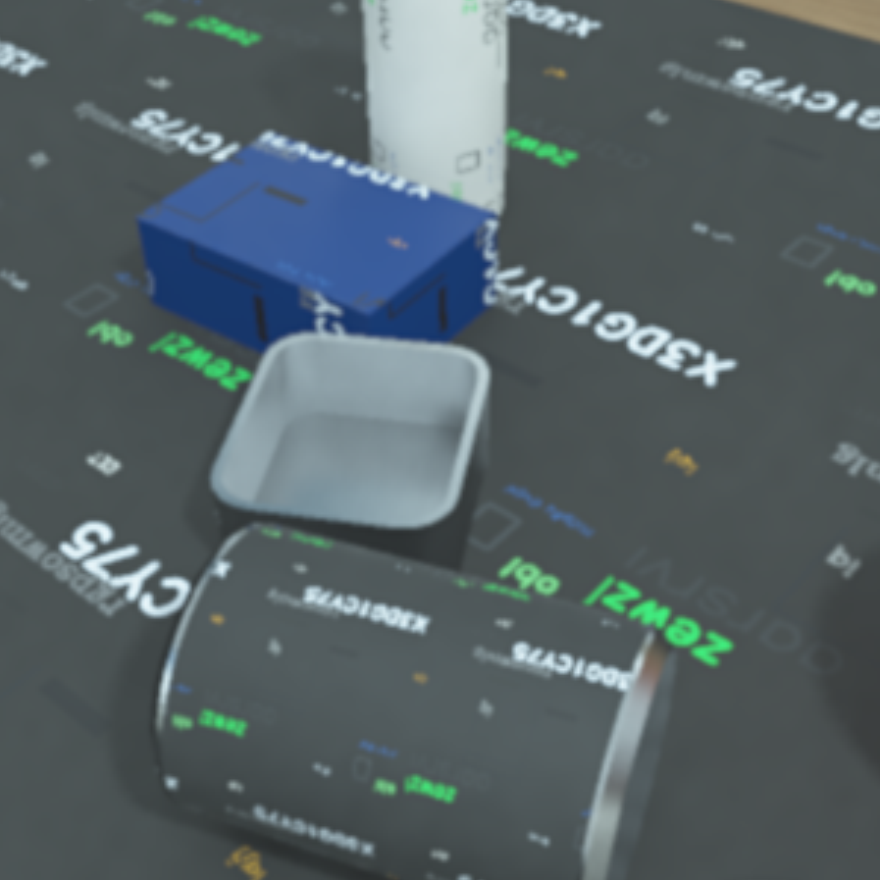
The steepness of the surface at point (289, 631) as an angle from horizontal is 18°.
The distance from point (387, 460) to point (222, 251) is 9.9 centimeters.
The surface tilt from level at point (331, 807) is 76°.
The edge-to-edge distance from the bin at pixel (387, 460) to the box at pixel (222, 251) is 0.6 centimeters.
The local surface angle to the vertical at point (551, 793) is 44°.
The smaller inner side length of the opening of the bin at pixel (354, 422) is 6.8 centimeters.
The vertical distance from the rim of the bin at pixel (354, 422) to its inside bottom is 3.2 centimeters.
